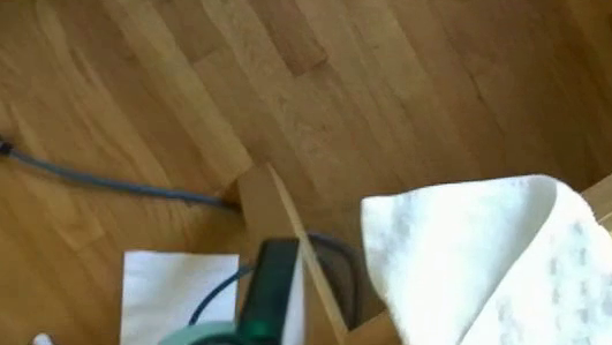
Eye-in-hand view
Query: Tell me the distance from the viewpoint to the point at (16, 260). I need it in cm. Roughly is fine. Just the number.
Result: 120
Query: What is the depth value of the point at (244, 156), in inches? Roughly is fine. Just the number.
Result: 47
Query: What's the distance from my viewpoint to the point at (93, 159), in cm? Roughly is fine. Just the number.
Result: 117
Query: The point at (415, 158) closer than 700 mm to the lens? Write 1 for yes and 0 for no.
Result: 0
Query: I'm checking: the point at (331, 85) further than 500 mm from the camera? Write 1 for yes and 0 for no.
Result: 1
